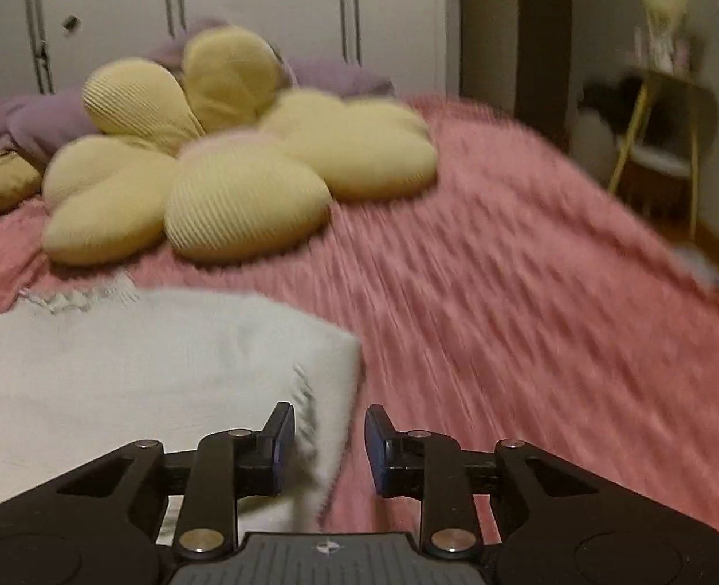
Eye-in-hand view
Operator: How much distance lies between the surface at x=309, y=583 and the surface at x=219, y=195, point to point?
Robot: 345 millimeters
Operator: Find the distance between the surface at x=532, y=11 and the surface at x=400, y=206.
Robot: Straight line: 3499 millimeters.
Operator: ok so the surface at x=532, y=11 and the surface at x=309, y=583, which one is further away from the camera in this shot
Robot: the surface at x=532, y=11
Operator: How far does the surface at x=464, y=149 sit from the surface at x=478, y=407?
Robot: roughly 469 millimeters
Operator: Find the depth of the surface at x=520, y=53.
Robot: I'd say 3109 millimeters.
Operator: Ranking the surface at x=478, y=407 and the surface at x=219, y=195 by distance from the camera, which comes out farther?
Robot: The surface at x=219, y=195 is the more distant one.
